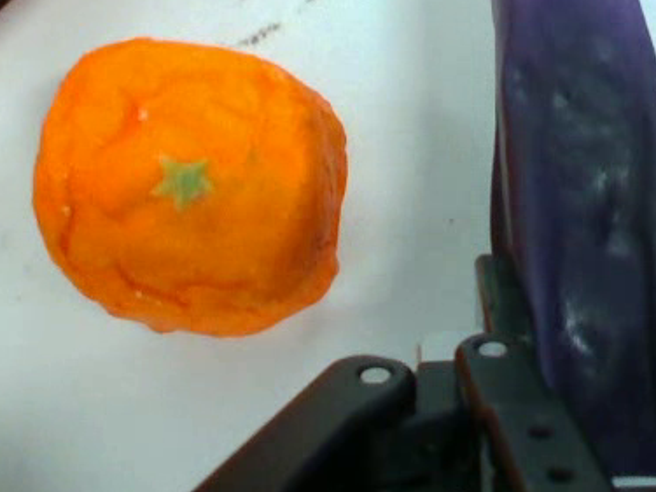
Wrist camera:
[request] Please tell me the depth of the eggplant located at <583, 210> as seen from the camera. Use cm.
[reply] Close to 16.8 cm.
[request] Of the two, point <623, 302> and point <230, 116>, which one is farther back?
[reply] Point <230, 116>.
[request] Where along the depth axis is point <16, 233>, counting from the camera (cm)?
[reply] It's about 24.4 cm away.
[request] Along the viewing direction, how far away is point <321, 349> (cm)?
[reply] Close to 24.0 cm.
